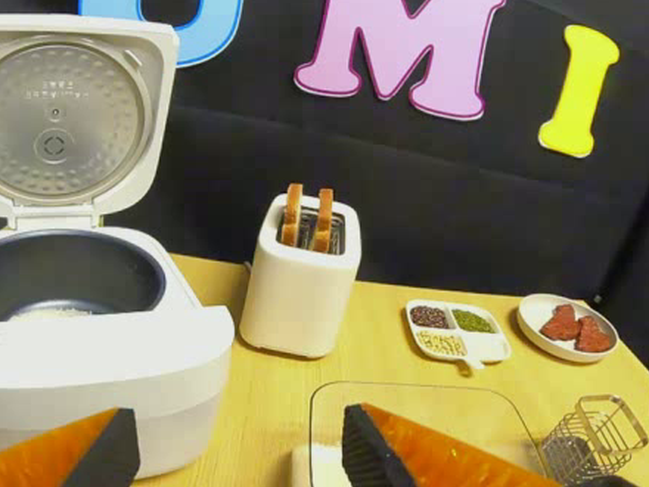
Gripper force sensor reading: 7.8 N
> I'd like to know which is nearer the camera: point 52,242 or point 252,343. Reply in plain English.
Looking at point 52,242 and point 252,343, the camera sits closer to point 52,242.
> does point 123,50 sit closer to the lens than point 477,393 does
Yes.
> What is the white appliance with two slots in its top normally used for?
Toasting bread
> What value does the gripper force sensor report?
7.8 N
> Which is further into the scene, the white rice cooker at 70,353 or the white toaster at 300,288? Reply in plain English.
Of the white rice cooker at 70,353 and the white toaster at 300,288, the one farther from the camera is the white toaster.
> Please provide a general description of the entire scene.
The photo shows a light wooden table holding several kitchen items, including an open white appliance on the left, a white toaster, a divided dish, a plate and a small wire basket. Large colourful letters are attached to the dark backdrop behind the table. Parts of the gripper, coloured orange and black, are visible along the lower edge.
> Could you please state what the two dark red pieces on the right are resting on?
The two dark red pieces are on a round white plate.
